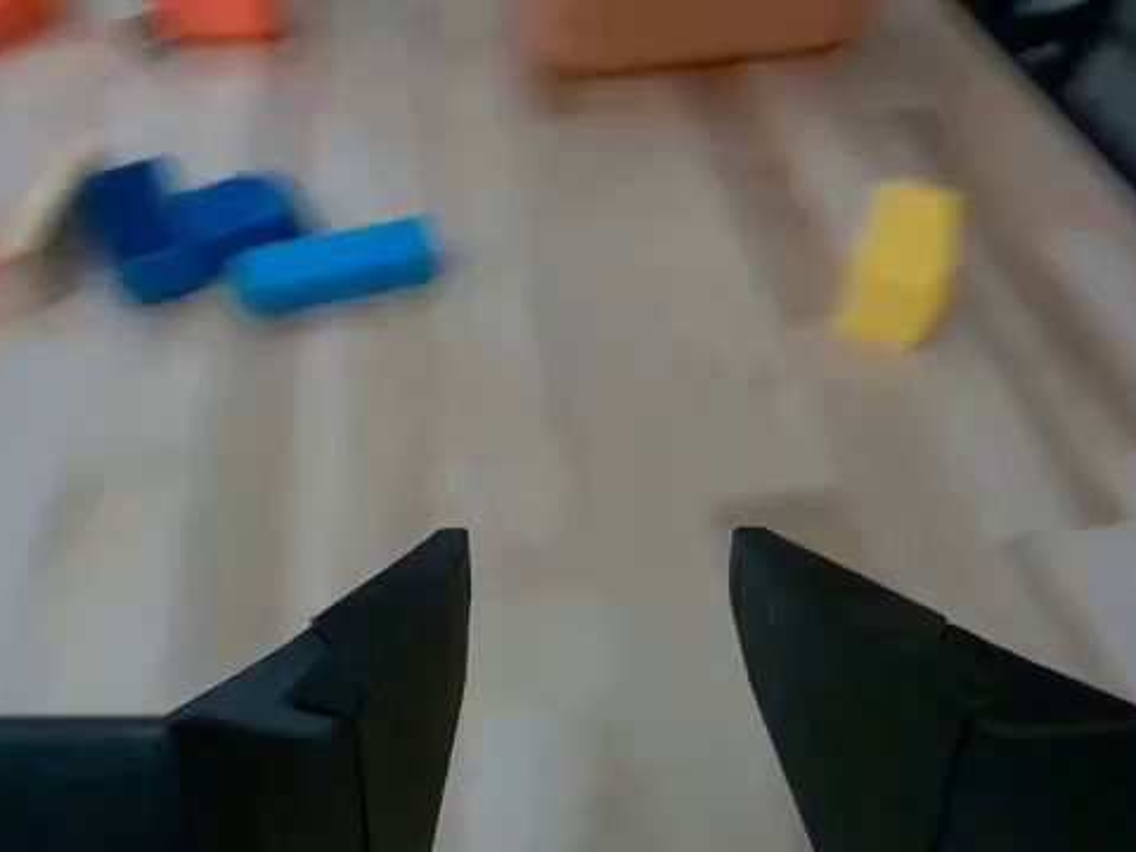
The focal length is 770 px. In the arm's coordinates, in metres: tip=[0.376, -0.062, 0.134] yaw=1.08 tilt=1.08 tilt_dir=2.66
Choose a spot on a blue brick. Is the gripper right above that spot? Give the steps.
Blue brick: at (301, 273)
Where the gripper would land: (580, 817)
Gap right in the image ≈ -0.100 m
Gap up in the image ≈ 0.188 m
Image right, in the arm's axes = (cos(yaw), sin(yaw)) = (cos(1.08), sin(1.08)) = (0.471, 0.882)
Image up, in the arm's axes = (-sin(yaw), cos(yaw)) = (-0.882, 0.471)
Move = gap right × image right + gap up × image up = -0.100 × (0.471, 0.882) + 0.188 × (-0.882, 0.471) = (-0.213, 0.000) m
Target = tip + move = (0.376, -0.062) + (-0.213, 0.000) = (0.163, -0.062) m
Distance to move = √((-0.213)² + 0.000²) = 0.213 m
Lined up (within 0.02 m)? 0.213 ≥ 0.02, so no
